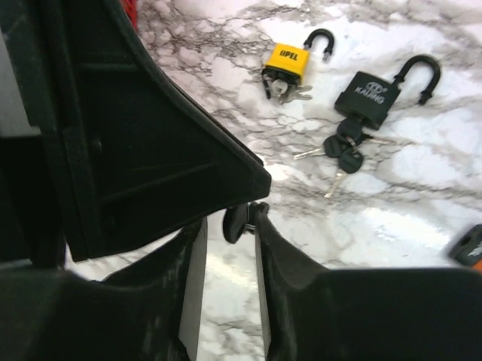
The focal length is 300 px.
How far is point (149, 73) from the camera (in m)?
0.084
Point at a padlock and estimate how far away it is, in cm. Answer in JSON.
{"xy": [285, 67], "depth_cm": 35.0}
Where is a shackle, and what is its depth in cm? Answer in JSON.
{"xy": [422, 58], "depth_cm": 32.8}
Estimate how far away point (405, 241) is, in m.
0.317
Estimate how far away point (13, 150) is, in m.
0.069
